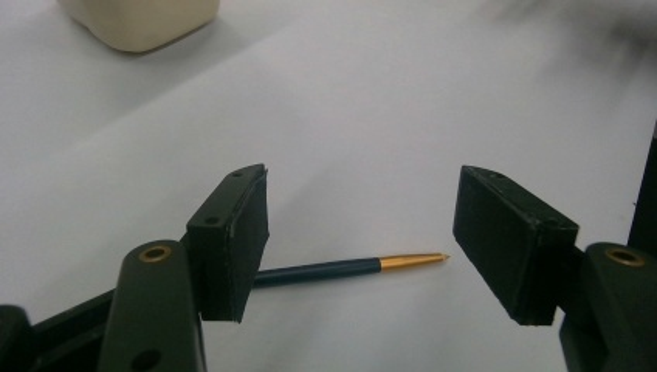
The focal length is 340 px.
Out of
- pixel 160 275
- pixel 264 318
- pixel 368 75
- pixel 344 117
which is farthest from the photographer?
pixel 368 75

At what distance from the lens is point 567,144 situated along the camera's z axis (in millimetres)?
242

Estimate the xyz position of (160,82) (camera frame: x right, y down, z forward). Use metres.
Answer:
(-0.100, -0.061, 0.200)

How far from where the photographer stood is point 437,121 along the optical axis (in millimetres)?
228

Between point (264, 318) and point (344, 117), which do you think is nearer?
point (264, 318)

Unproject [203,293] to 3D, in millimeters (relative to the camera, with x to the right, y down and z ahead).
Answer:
(-27, 24, 75)

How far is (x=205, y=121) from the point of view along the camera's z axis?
19.2 cm

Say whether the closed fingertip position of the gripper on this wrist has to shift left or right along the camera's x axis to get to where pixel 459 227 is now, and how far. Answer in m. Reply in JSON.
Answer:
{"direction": "right", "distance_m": 0.030}

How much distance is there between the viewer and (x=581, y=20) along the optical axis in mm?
335

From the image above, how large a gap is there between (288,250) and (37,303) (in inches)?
4.10

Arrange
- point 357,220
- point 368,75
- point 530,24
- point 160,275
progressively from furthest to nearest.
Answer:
point 530,24
point 368,75
point 357,220
point 160,275

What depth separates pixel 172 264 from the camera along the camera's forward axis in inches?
2.63

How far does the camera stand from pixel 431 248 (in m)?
0.181

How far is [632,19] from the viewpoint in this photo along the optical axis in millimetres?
354

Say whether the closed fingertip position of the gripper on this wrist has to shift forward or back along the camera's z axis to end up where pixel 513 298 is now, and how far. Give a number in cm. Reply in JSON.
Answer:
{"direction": "back", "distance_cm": 3.5}

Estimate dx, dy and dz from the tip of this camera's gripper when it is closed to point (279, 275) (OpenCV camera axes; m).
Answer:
(-0.032, 0.034, 0.041)

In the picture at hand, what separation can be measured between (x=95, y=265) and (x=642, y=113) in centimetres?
39.8

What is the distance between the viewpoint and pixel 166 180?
17.1 centimetres

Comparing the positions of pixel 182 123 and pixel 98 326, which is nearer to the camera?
pixel 98 326

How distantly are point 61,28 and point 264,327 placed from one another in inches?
8.57

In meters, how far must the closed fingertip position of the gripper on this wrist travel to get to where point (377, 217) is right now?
0.073

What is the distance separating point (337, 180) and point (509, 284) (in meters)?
0.120

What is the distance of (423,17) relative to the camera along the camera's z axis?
28.6 centimetres

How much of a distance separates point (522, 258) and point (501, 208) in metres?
0.013

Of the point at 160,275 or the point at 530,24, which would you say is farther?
the point at 530,24

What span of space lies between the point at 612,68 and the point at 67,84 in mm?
425

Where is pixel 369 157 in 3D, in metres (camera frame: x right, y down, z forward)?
(0.026, -0.017, 0.202)
